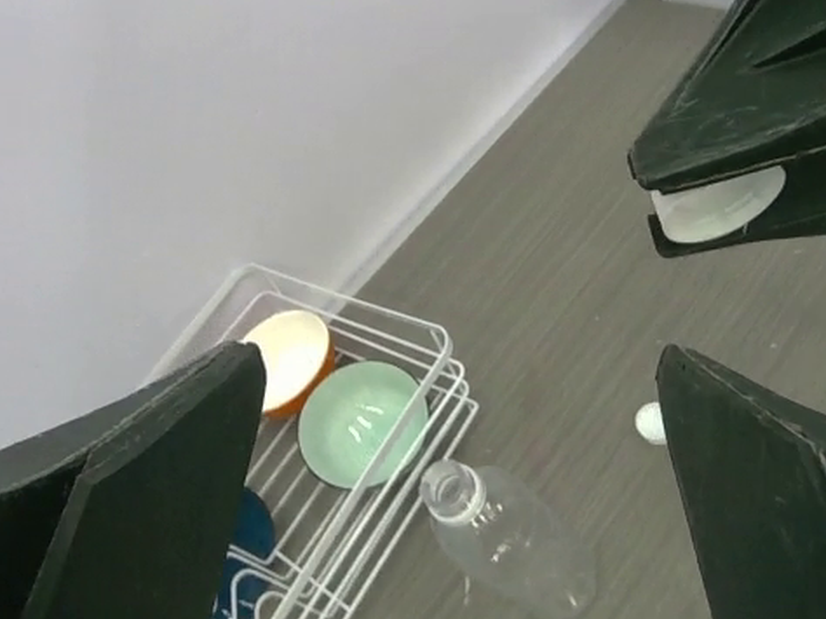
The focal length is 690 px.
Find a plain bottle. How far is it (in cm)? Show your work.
Position in the image: (506, 537)
Edges: (469, 575), (541, 503)
Span in pixels = √((541 - 469)² + (575 - 503)²) = 102 px
Physical span ≈ 6.0 cm
Distance = focal length × physical span / span in pixels = 690 × 6.0 / 102 = 40.6 cm
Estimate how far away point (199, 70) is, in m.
0.613
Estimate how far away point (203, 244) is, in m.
0.675
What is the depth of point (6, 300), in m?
0.576
